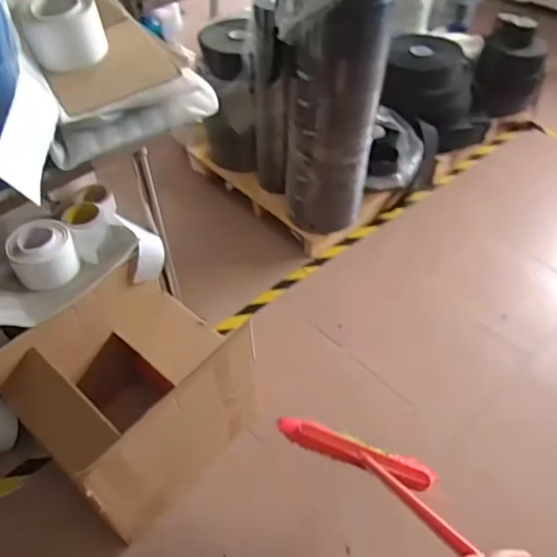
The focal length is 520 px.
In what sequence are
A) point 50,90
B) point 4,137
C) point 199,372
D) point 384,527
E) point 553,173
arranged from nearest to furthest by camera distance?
point 4,137, point 50,90, point 199,372, point 384,527, point 553,173

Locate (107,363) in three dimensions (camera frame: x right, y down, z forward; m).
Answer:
(-0.426, 0.212, 1.279)

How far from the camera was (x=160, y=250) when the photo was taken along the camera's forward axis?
4.263ft

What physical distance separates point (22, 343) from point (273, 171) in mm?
1007

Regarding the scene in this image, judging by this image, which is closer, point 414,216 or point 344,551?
point 344,551

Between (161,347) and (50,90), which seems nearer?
(50,90)

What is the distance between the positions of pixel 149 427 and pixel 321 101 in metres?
0.99

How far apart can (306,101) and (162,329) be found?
754mm

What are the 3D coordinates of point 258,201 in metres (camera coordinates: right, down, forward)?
(-0.075, -0.288, 1.982)

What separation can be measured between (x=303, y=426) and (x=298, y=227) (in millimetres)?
848

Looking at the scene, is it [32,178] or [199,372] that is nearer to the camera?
[32,178]

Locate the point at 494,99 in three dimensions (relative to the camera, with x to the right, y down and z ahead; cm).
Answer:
(85.1, -70.6, 210.9)

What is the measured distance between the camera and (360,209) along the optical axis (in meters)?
1.84

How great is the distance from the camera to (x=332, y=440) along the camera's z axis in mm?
1120

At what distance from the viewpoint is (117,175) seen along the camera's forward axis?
1439 millimetres

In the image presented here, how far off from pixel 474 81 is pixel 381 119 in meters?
0.44

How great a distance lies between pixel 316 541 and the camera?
49.60 inches

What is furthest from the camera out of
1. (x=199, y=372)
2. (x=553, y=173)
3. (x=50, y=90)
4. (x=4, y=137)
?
(x=553, y=173)

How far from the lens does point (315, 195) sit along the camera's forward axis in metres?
1.63

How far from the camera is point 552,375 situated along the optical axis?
169.1cm

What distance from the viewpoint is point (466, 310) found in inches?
69.64

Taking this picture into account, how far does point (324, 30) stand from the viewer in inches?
54.59

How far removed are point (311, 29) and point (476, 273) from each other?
96.2cm
